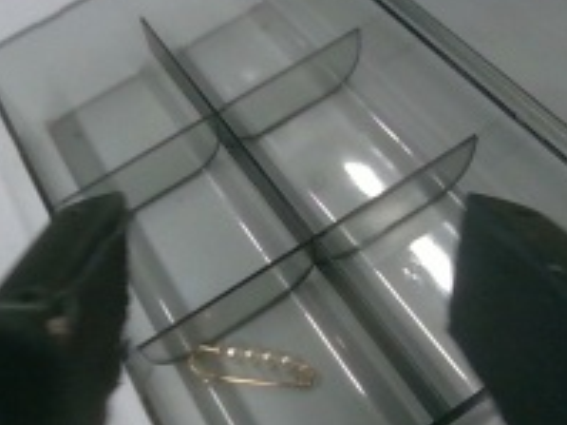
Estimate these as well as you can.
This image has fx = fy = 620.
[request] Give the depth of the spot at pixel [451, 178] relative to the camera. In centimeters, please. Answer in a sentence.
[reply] In camera coordinates, the spot at pixel [451, 178] has a depth of 20 centimeters.
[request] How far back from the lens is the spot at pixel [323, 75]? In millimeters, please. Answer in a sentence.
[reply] The camera is separated from the spot at pixel [323, 75] by 225 millimeters.
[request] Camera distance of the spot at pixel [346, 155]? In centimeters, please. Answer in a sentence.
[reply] Looking through the camera, the spot at pixel [346, 155] is about 22 centimeters away.
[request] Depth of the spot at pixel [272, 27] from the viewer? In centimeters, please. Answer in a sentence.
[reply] The range from the camera to the spot at pixel [272, 27] is 26 centimeters.
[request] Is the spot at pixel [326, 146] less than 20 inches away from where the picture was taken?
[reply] yes
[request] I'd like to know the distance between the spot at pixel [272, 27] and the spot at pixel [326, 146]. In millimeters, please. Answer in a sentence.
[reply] The spot at pixel [272, 27] and the spot at pixel [326, 146] sit about 65 millimeters from each other.
